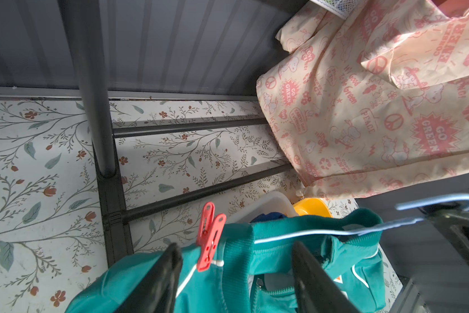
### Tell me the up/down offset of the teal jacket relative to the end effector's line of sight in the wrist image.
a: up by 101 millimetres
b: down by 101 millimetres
b

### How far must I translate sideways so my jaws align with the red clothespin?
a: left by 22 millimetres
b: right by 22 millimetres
a

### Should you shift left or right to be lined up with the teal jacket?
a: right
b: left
b

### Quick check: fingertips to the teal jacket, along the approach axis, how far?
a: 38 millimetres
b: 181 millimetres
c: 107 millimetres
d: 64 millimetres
a

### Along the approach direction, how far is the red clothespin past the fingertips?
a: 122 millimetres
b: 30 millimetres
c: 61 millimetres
c

